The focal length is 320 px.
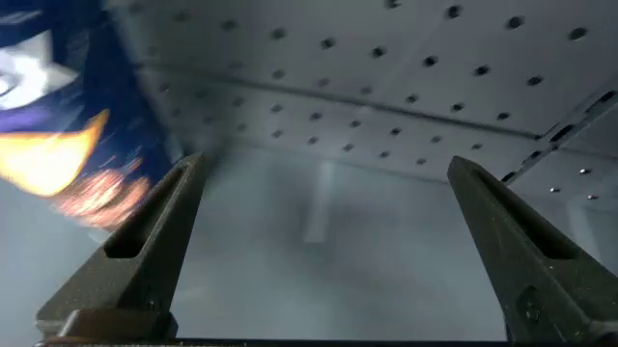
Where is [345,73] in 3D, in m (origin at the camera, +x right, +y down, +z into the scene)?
(0.020, -0.054, 0.172)

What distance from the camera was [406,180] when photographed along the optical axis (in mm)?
253

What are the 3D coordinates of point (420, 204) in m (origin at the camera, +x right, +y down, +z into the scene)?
(0.088, 0.025, 0.248)

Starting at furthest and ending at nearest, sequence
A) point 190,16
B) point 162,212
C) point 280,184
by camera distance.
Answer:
point 280,184 > point 190,16 > point 162,212

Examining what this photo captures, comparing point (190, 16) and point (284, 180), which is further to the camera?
point (284, 180)

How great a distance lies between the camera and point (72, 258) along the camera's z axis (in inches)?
8.29

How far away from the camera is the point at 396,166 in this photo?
0.24 meters

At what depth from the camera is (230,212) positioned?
9.33 inches

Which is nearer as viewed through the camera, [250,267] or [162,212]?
[162,212]

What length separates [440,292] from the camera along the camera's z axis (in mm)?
210

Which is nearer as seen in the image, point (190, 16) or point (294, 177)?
point (190, 16)

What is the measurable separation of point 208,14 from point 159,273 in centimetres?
12.9

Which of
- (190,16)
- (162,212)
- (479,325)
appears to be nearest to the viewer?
(162,212)

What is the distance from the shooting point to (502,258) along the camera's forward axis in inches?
3.49

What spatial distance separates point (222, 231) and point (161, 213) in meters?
0.14

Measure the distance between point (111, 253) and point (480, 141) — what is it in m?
0.20

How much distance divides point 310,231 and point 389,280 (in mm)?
64

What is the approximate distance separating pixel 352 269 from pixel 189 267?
111 mm

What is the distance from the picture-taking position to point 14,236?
217mm

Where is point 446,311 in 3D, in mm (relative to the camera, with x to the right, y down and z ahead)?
(90, 90, 204)

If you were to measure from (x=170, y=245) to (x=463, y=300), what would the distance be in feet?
0.64

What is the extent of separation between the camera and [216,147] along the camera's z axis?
26.8 centimetres

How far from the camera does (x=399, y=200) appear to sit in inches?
9.80
